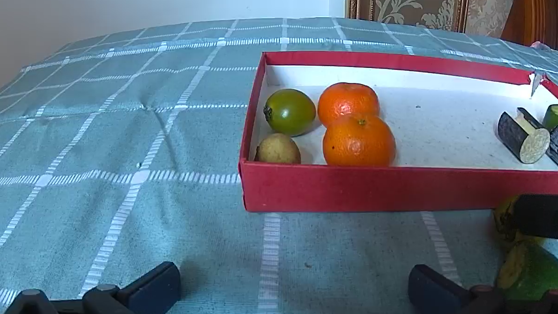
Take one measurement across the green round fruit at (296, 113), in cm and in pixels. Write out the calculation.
True size ≈ 3.7 cm
Edges: (264, 104), (315, 119)
Size in the image = √((315 - 264)² + (119 - 104)²) = 53 px
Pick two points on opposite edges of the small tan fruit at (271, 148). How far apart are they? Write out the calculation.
True size ≈ 2.3 cm
Edges: (256, 148), (298, 148)
Size in the image = 298 - 256 = 42 px
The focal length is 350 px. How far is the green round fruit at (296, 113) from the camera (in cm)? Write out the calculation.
Depth = focal length · true size / size in the image = 350 · 3.7 / 53 = 24.4 cm
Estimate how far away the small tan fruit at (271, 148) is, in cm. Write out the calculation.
Depth = focal length · true size / size in the image = 350 · 2.3 / 42 = 19.2 cm
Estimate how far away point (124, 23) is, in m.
0.73
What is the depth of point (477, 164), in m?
0.23
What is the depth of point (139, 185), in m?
0.21
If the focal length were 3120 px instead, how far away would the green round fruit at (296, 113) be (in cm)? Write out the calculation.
Depth = focal length · true size / size in the image = 3120 · 3.7 / 53 = 217.8 cm
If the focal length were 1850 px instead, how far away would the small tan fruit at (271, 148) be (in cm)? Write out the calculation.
Depth = focal length · true size / size in the image = 1850 · 2.3 / 42 = 101.3 cm
